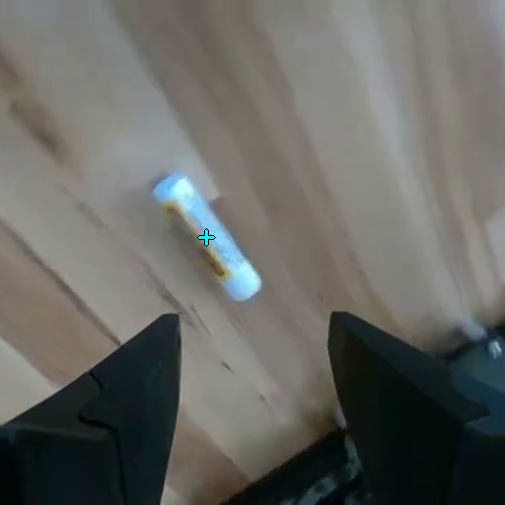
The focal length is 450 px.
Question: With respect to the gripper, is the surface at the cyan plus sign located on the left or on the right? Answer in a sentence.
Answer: To grasp the surface at the cyan plus sign, the jaws have to slide left.

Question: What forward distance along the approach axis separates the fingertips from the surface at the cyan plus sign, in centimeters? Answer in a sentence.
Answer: The approach depth from the fingertips to the surface at the cyan plus sign is about 11.4 centimeters.

